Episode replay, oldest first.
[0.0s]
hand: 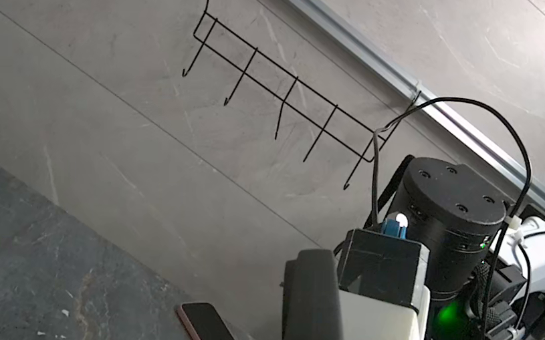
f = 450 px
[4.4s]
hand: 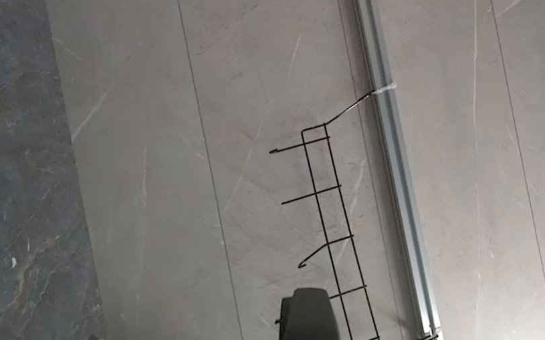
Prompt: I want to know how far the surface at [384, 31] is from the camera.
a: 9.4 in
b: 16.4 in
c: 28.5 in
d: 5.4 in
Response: c

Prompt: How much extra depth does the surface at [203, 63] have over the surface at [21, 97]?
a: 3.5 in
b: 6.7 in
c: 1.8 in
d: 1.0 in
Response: b

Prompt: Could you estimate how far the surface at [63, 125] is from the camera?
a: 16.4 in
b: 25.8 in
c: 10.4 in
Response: b

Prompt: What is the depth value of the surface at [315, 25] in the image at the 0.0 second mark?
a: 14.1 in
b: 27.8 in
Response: b

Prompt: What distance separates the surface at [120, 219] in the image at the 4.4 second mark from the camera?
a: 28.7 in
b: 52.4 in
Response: a

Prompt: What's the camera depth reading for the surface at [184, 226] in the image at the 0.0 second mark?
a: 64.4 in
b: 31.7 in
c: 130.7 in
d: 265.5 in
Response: b

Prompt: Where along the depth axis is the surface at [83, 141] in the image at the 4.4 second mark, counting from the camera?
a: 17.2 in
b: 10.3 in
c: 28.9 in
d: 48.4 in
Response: c

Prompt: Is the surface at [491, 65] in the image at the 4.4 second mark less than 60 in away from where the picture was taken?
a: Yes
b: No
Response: a

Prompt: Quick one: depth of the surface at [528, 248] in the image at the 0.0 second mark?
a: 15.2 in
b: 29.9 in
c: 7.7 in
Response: a

